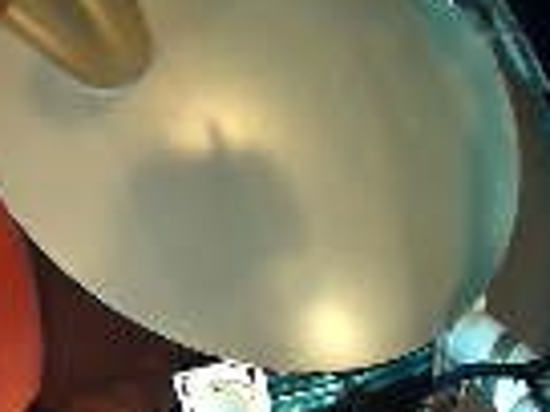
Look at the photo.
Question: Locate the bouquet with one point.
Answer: The camera can't see the bouquet from here.

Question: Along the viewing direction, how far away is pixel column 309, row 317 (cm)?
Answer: 38.4cm.

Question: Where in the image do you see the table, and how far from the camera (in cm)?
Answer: column 293, row 167, 37.0cm

